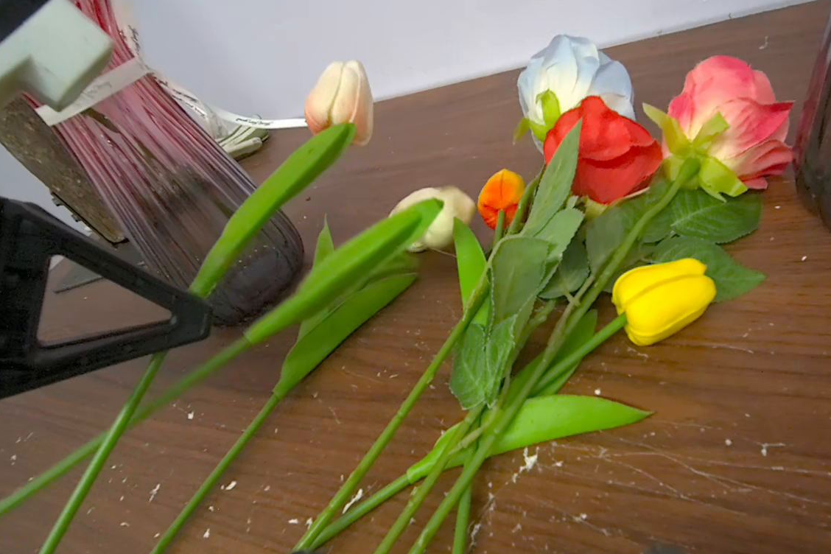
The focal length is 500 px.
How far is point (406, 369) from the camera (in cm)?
29.8
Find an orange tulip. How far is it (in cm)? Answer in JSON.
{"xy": [501, 194], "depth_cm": 32.3}
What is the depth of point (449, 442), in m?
0.24
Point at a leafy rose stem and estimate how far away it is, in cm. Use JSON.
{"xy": [506, 412], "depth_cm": 23.0}
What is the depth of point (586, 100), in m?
0.28
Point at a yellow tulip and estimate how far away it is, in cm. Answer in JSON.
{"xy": [663, 296], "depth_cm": 22.6}
